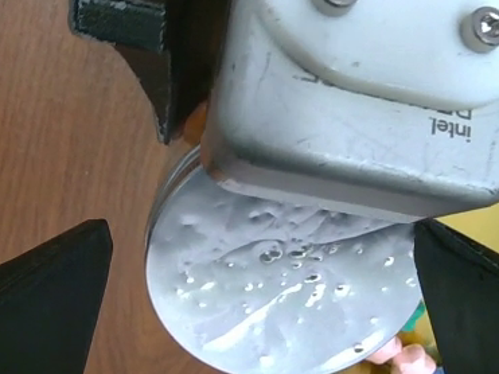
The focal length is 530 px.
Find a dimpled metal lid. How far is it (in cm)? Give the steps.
Location: (273, 292)
Endpoints: (148, 240), (400, 327)
Size in the image = √((400 - 148)² + (327 - 240)²) = 267 px
Actual size ≈ 8.1 cm
Depth = focal length × actual size / size in the image = 530 × 8.1 / 267 = 16.1 cm
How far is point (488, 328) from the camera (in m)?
0.099
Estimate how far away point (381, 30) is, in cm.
6.4
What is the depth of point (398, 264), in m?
0.156
